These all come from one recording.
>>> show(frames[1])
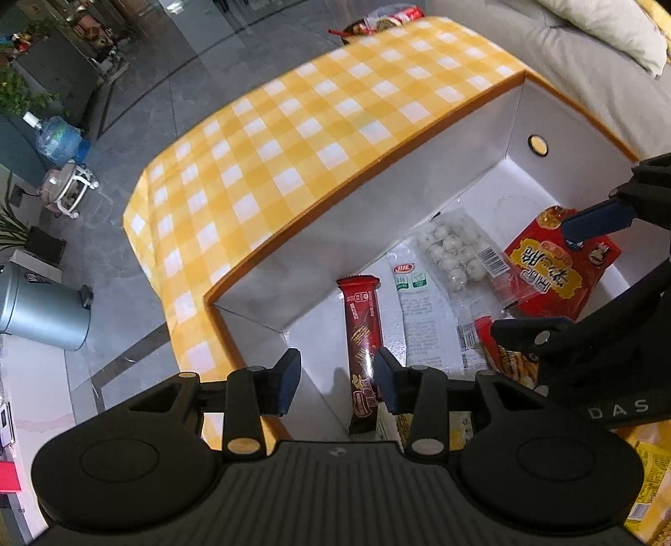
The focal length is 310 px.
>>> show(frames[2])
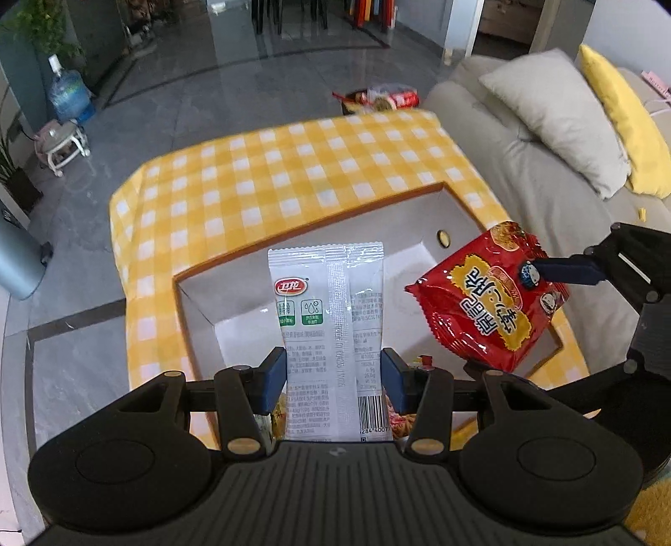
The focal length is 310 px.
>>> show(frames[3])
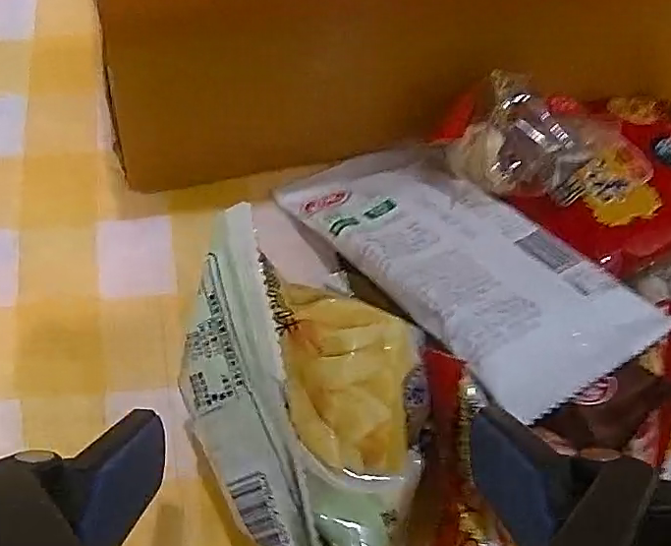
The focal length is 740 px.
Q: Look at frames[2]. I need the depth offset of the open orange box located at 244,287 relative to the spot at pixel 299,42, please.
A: Estimated -1.472m.
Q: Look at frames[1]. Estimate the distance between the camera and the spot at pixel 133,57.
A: 1.962m, roughly.
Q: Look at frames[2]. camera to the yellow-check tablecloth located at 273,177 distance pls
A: The yellow-check tablecloth located at 273,177 sits about 0.462m away.
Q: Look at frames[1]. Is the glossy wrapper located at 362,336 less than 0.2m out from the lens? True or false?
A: False.
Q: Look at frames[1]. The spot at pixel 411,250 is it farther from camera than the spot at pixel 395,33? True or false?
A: False.
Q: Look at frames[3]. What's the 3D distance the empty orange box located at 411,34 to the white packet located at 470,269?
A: approx 0.075m
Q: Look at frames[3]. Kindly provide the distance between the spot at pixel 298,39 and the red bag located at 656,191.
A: 0.142m or so.
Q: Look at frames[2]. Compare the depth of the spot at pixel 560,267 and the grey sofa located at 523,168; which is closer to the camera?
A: The spot at pixel 560,267.
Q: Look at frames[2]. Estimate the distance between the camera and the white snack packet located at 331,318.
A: 0.149m from the camera.
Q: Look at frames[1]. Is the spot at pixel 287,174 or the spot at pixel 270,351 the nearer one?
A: Closer: the spot at pixel 270,351
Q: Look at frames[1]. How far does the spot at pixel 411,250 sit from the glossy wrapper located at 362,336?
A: About 0.088m apart.
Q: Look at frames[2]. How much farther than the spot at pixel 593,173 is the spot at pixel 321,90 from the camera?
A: It's 0.899m deeper.
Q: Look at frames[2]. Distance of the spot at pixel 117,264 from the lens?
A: The spot at pixel 117,264 sits about 0.507m away.
